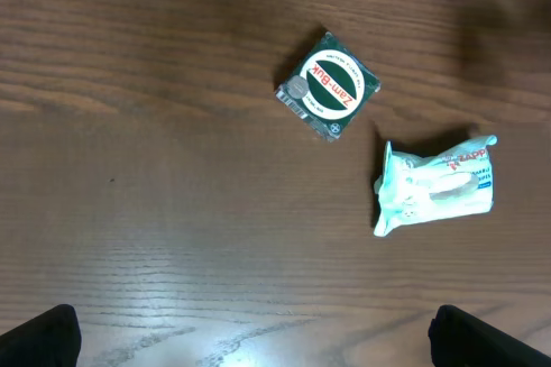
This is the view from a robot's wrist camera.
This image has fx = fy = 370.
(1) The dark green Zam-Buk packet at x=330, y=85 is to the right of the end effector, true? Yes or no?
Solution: yes
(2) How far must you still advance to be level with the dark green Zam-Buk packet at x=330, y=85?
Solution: 23.7 cm
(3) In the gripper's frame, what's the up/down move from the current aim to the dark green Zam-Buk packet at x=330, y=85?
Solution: 2.4 cm up
